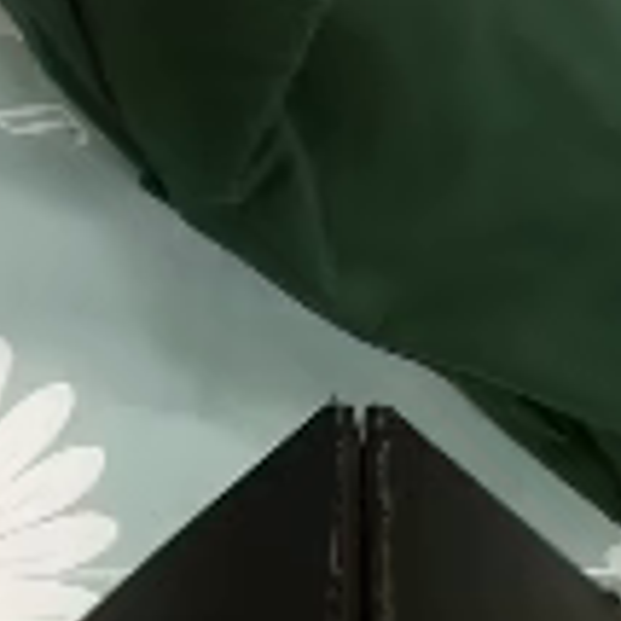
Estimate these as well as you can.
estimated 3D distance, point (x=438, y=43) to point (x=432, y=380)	110 millimeters
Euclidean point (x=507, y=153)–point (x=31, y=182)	137 millimeters
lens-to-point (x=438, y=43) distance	384 millimeters
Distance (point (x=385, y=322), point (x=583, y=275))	71 millimeters
